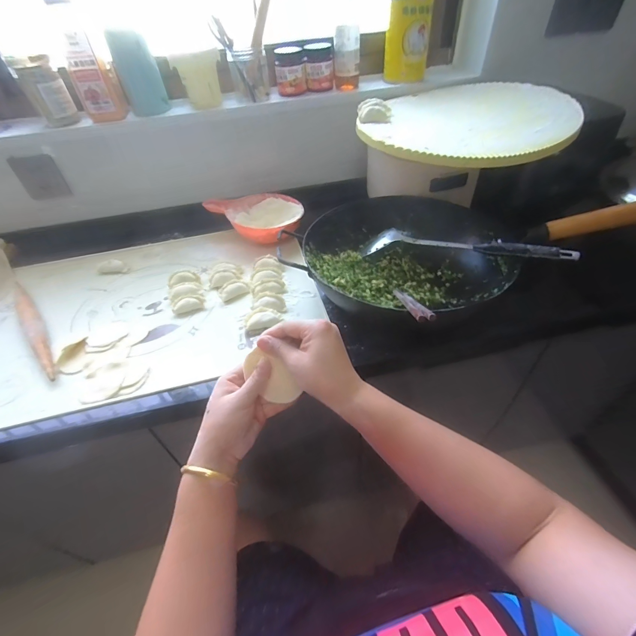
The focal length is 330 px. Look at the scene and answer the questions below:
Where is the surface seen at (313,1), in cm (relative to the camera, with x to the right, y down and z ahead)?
(-1.3, -91.1, 95.5)

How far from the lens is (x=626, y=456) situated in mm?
901

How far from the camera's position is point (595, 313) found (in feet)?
2.612

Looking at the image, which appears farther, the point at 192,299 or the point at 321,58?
the point at 321,58

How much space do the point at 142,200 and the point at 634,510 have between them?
1616 mm

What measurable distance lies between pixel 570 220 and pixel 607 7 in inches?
24.96

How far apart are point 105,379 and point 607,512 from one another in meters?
1.351

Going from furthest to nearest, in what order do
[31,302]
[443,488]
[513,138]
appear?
[31,302] > [513,138] > [443,488]

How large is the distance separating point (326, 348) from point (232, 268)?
0.416 meters

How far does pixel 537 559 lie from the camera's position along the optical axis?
257 millimetres

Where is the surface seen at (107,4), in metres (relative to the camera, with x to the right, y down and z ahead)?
(-0.535, -0.797, 0.844)

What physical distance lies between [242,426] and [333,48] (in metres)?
0.843

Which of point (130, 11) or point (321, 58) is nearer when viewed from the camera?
point (321, 58)

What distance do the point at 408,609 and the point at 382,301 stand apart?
15.87 inches

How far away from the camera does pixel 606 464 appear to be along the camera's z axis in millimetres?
969

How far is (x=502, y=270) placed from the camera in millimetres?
546

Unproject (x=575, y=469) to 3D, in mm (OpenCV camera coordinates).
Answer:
(797, 468, 1027)

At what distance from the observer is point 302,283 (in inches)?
25.11

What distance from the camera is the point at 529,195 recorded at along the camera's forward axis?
2.397 feet

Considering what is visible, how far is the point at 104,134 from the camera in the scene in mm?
760

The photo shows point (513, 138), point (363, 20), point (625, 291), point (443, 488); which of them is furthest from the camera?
point (363, 20)

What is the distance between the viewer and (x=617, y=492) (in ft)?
3.196
